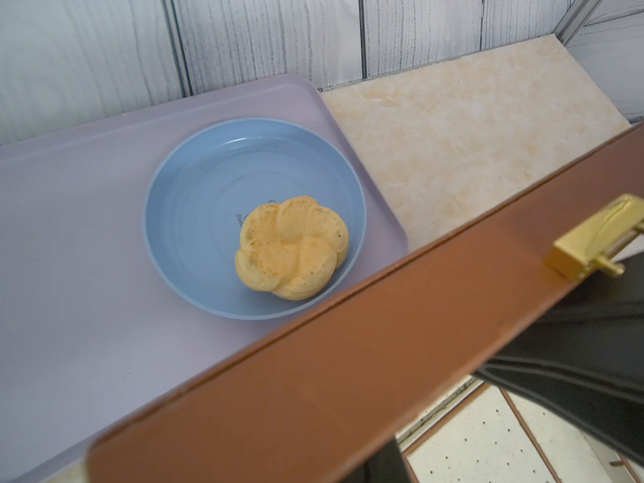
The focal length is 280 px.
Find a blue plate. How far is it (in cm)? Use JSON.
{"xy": [249, 162], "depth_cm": 29.3}
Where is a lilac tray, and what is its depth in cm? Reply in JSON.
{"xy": [70, 334], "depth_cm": 21.9}
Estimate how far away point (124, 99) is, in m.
0.275
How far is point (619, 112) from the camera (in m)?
0.474
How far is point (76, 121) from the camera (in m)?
0.265
